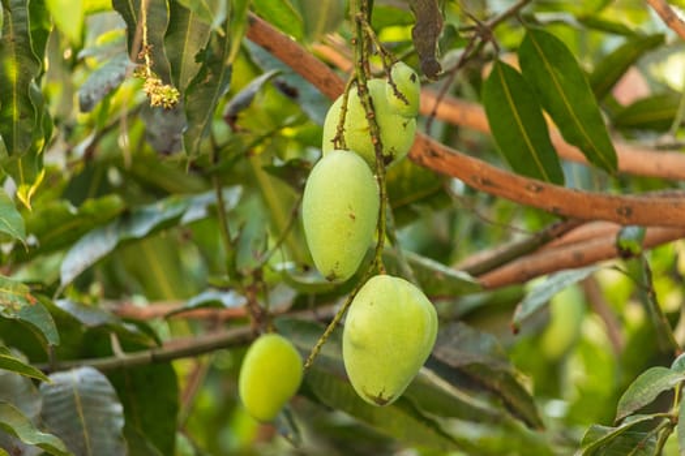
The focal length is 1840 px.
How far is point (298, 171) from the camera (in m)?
1.714
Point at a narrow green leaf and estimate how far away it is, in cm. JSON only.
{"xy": [566, 95], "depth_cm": 161.2}
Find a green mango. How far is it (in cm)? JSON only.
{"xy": [339, 213], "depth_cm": 116.9}
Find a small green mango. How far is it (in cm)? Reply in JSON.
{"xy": [388, 338], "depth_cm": 117.5}
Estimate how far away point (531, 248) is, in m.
1.729
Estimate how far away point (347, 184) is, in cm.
116.8
